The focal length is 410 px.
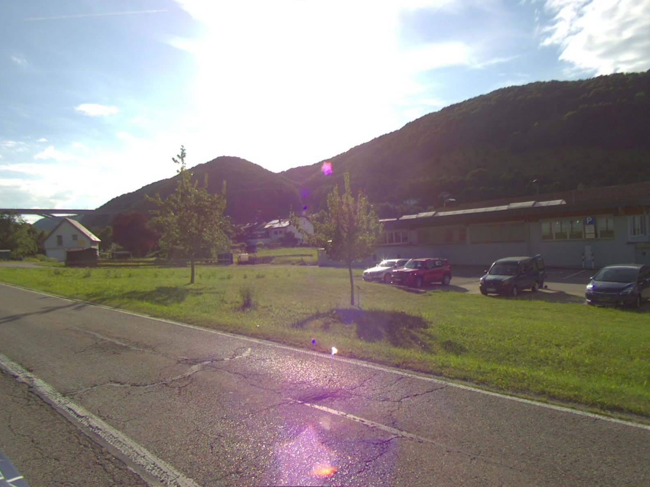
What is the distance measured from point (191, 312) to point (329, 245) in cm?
538

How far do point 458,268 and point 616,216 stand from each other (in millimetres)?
11729

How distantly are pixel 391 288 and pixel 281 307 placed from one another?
1149 centimetres

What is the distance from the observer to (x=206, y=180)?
2072cm

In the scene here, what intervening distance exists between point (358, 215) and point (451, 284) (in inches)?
561

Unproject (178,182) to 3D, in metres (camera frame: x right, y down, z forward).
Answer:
(-7.76, -3.14, 21.00)

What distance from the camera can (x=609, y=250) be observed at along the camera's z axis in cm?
3013

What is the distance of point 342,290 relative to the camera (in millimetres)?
20552

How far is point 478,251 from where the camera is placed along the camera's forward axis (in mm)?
37653

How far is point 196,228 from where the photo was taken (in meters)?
21.0

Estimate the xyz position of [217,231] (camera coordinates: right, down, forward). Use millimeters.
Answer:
(-5999, -639, 22386)

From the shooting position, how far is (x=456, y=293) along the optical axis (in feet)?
69.8

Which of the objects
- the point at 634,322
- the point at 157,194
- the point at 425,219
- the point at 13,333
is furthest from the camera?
the point at 425,219

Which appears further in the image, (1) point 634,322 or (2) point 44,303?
(1) point 634,322

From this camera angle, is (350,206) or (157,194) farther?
(157,194)

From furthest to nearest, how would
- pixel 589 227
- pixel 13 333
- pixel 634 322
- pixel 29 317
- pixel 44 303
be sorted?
pixel 589 227 → pixel 634 322 → pixel 44 303 → pixel 29 317 → pixel 13 333

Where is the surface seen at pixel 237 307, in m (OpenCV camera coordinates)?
(-2.57, 1.84, 11.79)

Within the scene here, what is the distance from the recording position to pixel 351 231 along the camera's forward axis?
47.2ft

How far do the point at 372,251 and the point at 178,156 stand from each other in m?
13.6

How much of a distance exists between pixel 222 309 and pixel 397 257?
33.0 metres

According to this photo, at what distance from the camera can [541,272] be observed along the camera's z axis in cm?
2235

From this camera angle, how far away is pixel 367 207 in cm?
1475
